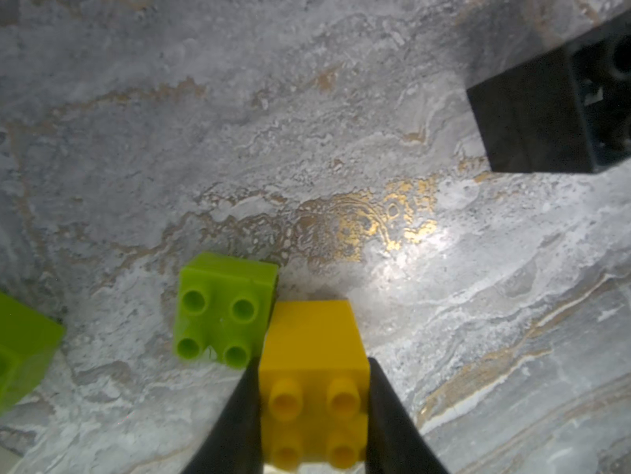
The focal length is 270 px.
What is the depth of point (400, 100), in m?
0.085
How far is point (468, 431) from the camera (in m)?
0.117
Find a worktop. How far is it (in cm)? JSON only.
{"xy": [352, 123], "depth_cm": 8.7}
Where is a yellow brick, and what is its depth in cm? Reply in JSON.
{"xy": [312, 341], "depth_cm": 8.0}
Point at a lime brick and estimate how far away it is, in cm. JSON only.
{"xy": [226, 311], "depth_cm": 8.5}
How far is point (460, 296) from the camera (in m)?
0.102
